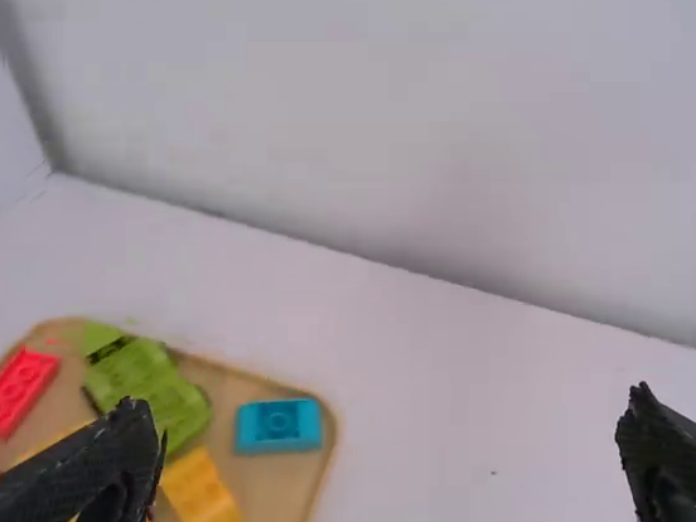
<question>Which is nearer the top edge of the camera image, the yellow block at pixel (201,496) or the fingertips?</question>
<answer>The fingertips</answer>
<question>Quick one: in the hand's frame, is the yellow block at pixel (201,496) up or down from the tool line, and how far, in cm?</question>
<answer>20.8 centimeters down</answer>
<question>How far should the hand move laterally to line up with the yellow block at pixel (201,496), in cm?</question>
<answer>11.5 centimeters left</answer>
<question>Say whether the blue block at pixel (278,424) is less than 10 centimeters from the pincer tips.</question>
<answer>No</answer>
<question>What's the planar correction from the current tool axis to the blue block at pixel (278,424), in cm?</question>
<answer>7.4 centimeters left; 19.8 centimeters down</answer>
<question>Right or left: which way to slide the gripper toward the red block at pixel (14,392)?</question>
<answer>Left</answer>
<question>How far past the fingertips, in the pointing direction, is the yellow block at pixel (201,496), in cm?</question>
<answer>~14.1 centimeters</answer>
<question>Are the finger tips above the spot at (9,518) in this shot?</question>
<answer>Yes</answer>
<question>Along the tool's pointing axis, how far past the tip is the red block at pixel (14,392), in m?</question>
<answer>~0.207 meters</answer>
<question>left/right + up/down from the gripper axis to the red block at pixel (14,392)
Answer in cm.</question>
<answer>27.1 centimeters left; 18.2 centimeters down</answer>
